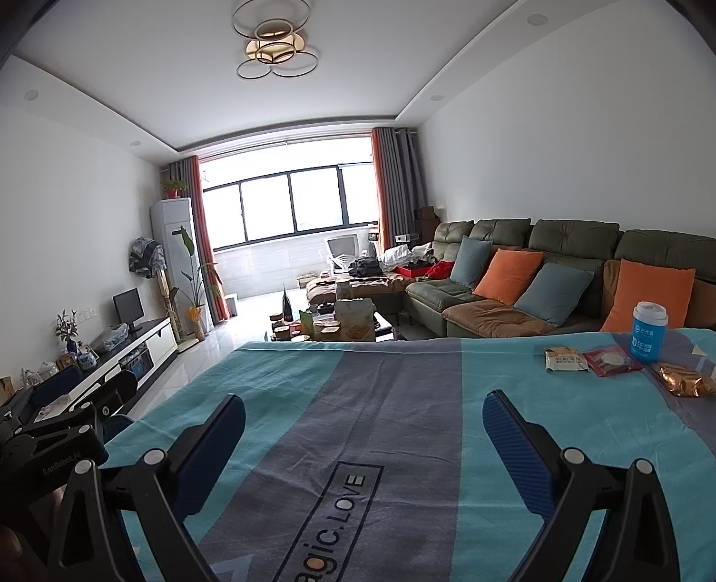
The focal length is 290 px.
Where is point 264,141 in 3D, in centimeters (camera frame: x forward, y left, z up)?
(359.5, 131.3, 212.7)

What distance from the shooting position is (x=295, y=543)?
139 millimetres

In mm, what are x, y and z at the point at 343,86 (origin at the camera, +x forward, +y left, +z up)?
(2445, 157, 2093)

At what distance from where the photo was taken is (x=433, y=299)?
2034 mm

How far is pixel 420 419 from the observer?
26.5 centimetres

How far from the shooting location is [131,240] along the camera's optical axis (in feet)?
8.051

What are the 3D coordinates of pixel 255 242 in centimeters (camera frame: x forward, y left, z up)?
(474.1, 173.9, 84.7)

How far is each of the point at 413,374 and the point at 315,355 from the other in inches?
6.20

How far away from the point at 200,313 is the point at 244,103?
7.880 feet

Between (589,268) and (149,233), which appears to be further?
(149,233)

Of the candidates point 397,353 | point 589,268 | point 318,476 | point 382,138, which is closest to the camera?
point 318,476

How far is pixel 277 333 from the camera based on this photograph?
1230 mm

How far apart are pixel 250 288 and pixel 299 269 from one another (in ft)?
3.023

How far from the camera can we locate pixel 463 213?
307.8cm

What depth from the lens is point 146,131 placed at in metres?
2.136

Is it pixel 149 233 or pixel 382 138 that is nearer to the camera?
pixel 149 233

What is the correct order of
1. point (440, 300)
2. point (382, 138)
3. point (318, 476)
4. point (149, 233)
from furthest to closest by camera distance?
point (382, 138)
point (149, 233)
point (440, 300)
point (318, 476)

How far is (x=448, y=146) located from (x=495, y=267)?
1.976 m

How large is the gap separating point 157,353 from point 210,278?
1482 mm

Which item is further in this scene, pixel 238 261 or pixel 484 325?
pixel 238 261

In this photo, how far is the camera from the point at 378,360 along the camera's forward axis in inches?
15.74

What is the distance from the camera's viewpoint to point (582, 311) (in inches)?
48.57

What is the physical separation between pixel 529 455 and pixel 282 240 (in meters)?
5.052
